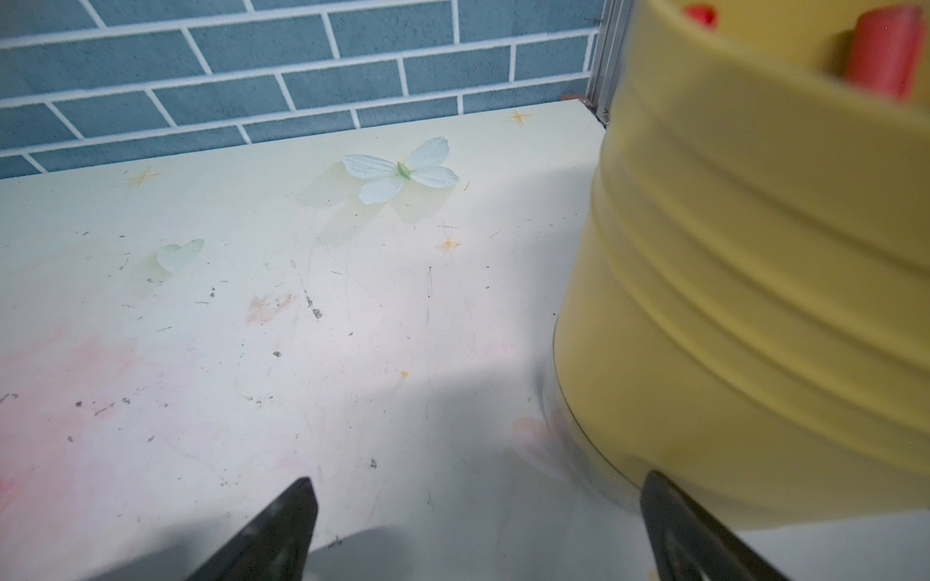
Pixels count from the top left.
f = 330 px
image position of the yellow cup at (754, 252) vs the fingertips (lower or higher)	higher
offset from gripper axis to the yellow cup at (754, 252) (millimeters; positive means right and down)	[40, -71]
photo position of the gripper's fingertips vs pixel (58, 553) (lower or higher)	higher
